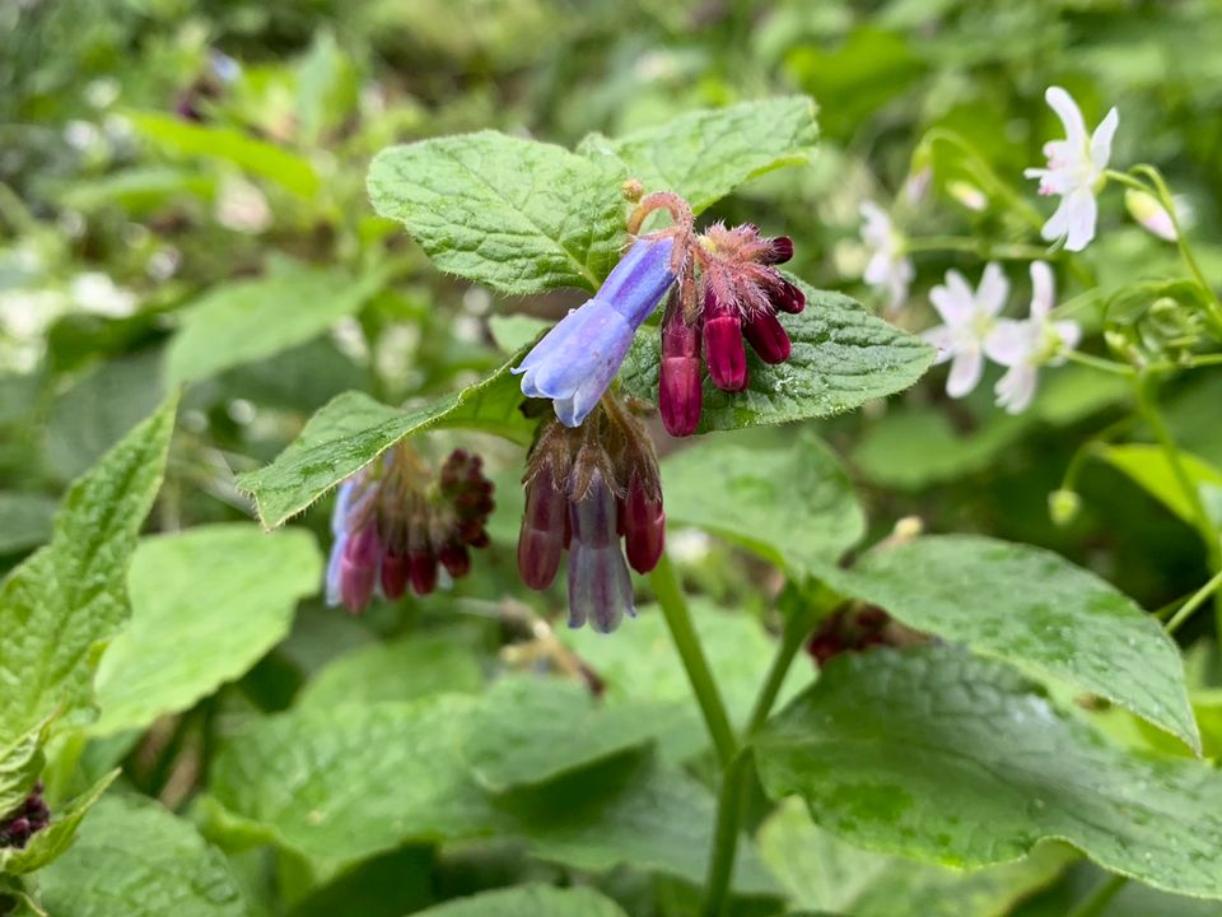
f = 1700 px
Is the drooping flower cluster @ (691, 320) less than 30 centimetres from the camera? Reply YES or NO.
YES

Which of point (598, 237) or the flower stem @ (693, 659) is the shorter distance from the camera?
Point (598, 237) is nearer the lens.

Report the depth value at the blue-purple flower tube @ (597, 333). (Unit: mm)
Roughly 125 millimetres from the viewpoint.

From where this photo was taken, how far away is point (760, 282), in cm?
About 13.0 centimetres from the camera.

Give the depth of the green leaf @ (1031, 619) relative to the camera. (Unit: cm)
About 13.9 centimetres.

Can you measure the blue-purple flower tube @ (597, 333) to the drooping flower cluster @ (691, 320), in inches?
Around 0.3 inches, point to point.

